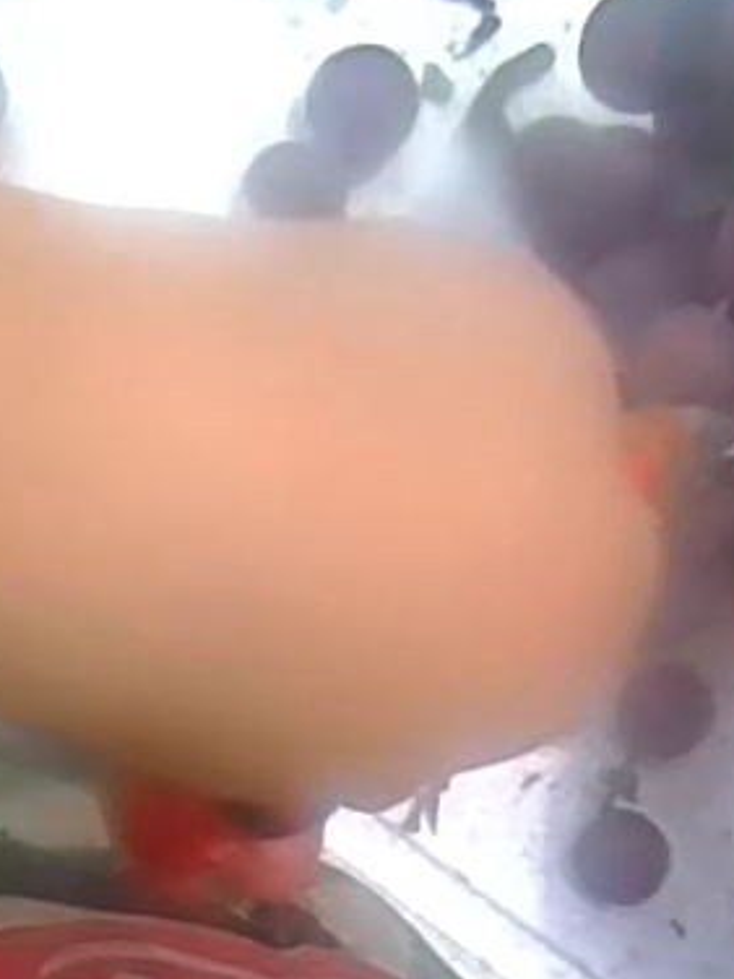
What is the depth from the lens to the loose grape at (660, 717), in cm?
39.6
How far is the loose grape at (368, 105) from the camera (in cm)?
37.8
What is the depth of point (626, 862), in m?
0.39
